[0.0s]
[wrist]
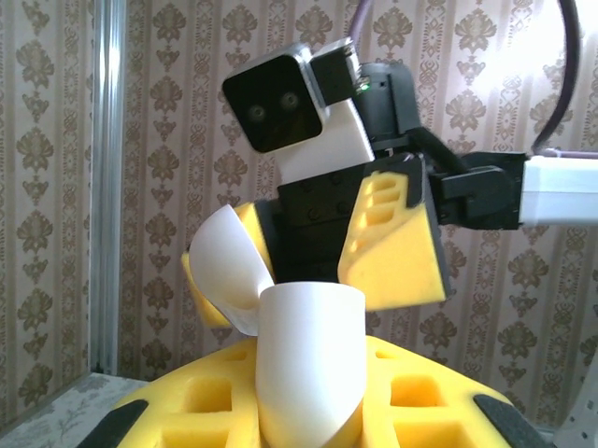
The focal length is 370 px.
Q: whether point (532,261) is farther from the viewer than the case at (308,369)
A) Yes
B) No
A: A) Yes
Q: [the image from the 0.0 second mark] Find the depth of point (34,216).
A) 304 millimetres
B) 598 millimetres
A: B) 598 millimetres
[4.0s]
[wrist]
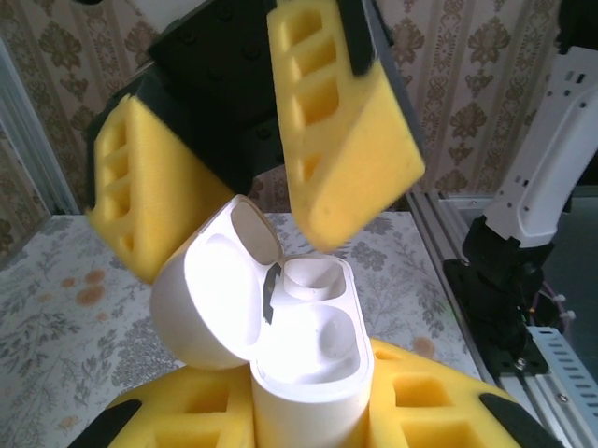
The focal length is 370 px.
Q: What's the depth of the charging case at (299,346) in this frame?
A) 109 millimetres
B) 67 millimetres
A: B) 67 millimetres
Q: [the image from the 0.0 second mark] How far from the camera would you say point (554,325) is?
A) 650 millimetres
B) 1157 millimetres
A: A) 650 millimetres
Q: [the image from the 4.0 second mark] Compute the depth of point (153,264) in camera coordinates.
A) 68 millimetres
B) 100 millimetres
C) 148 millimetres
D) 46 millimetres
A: B) 100 millimetres
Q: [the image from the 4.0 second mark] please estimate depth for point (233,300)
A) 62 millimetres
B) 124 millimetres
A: A) 62 millimetres
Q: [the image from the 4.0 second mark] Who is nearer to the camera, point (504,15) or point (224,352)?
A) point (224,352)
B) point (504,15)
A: A) point (224,352)
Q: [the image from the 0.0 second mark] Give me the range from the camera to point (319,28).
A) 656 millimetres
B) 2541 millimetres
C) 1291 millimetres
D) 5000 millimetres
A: A) 656 millimetres
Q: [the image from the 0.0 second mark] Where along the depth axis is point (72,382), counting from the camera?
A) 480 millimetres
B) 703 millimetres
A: B) 703 millimetres
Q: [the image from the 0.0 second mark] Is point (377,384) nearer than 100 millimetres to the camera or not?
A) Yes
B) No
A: A) Yes
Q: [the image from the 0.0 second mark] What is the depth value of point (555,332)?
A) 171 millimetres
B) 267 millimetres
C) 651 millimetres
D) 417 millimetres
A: C) 651 millimetres
